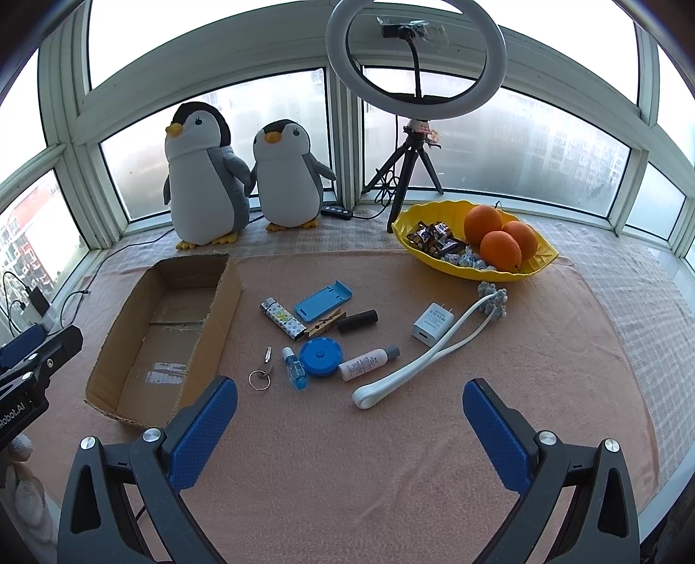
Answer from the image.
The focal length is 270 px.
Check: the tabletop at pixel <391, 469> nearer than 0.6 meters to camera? yes
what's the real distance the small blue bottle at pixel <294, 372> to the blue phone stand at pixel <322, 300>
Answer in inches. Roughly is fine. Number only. 5
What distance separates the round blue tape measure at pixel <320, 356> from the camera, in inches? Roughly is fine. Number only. 12
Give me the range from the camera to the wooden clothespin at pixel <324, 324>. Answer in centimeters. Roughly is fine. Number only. 33
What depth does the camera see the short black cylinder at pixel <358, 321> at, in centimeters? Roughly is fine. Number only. 33
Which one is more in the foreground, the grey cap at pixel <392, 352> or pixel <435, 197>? grey cap at pixel <392, 352>
